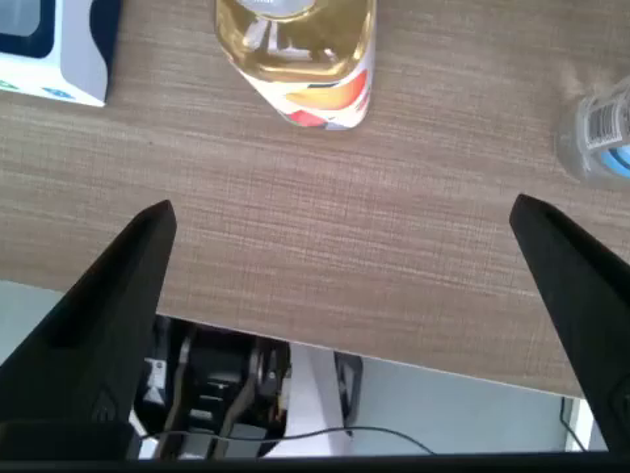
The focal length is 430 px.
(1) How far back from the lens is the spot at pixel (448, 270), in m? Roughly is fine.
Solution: 0.30 meters
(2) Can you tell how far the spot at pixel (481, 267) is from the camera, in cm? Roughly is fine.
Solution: 29 centimeters
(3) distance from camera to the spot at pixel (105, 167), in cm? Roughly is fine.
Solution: 32 centimeters
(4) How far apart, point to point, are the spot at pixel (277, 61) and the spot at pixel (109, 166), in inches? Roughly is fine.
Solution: 8 inches
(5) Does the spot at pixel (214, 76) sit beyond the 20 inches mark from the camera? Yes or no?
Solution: No
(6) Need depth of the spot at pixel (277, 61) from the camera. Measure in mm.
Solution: 161 millimeters
